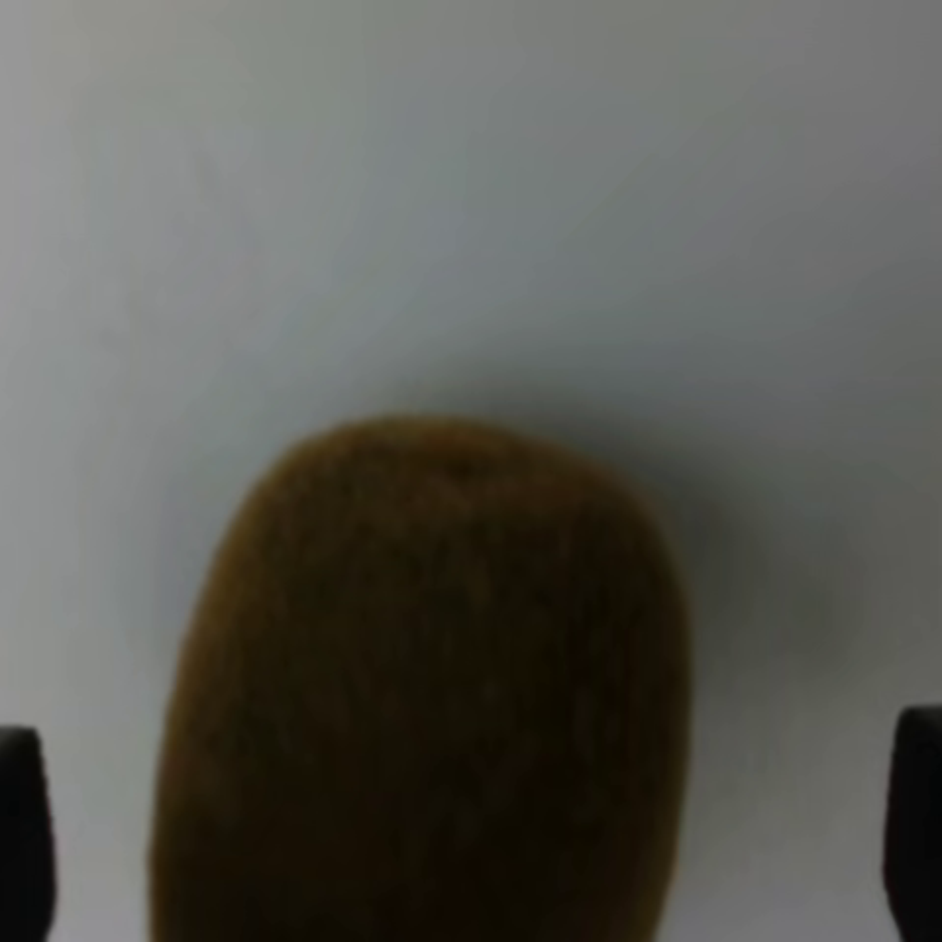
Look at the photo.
(1) What's the move from fingertips to the kiwi located at (x=424, y=687), per gripper axis? (Unit: m) Answer in JSON. Count right and down and forward as positive.
Solution: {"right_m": -0.005, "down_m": -0.010, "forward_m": 0.002}
